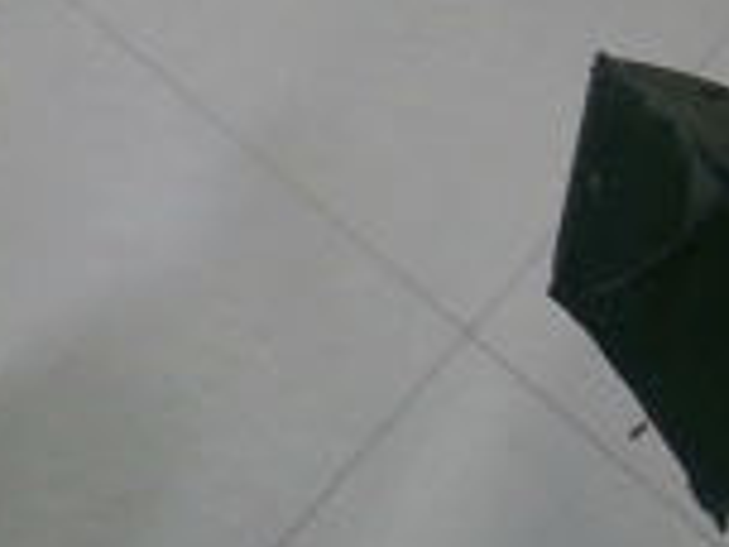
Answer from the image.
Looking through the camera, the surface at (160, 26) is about 163 millimetres away.
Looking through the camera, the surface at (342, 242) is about 154 millimetres away.
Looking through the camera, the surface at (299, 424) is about 140 millimetres away.
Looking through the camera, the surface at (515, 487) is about 144 millimetres away.
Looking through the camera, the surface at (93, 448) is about 131 millimetres away.
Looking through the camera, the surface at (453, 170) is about 164 millimetres away.
